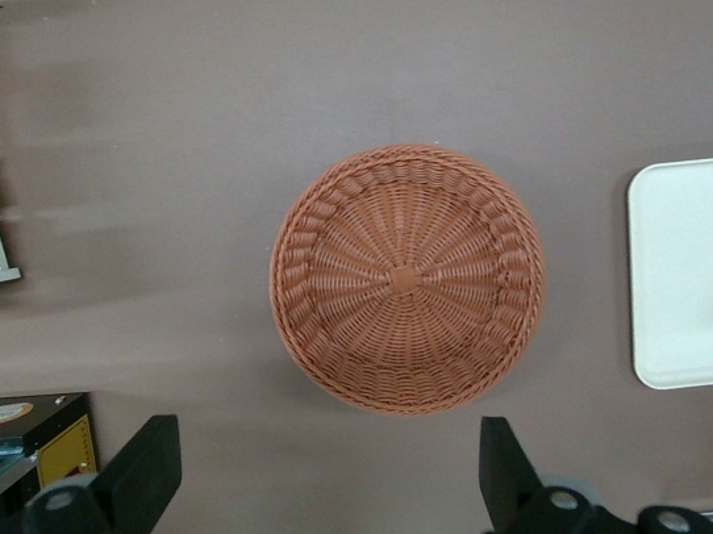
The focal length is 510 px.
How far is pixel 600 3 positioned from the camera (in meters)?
0.544

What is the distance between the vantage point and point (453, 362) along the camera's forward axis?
1.924ft

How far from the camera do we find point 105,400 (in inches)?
24.99

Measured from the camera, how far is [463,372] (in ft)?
1.886

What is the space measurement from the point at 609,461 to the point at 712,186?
0.348 metres

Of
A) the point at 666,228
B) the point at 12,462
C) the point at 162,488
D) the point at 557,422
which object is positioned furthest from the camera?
the point at 557,422

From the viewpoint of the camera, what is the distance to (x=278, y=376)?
24.43 inches

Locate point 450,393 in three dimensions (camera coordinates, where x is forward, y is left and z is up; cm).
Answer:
(56.4, -10.5, -14.1)

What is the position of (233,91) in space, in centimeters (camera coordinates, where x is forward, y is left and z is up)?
(57.5, 13.8, 19.8)

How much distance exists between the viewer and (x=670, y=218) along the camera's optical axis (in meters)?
0.571

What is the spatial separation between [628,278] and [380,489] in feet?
1.292

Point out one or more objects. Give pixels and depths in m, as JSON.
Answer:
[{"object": "tray", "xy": [697, 268], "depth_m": 0.578}, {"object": "basket", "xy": [405, 276], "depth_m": 0.584}]

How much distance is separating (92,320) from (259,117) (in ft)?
1.033

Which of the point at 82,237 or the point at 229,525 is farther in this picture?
the point at 229,525

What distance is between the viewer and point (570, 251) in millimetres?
584

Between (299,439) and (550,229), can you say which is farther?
(299,439)

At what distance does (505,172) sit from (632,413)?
1.085 ft

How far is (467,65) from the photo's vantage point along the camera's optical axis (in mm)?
560
